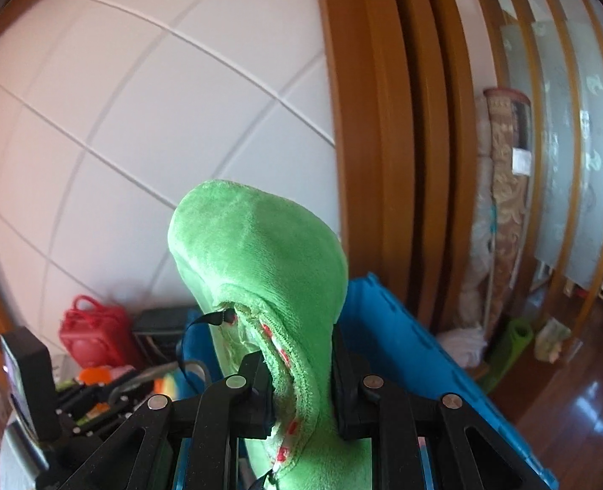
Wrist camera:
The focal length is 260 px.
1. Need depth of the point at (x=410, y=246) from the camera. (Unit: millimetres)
757
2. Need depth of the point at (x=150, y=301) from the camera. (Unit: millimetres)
758
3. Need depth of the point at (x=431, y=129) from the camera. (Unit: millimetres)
631
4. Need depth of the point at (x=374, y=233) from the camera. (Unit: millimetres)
753
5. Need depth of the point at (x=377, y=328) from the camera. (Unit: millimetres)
525
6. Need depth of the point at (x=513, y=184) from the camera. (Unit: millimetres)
726
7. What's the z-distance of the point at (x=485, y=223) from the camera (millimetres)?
805
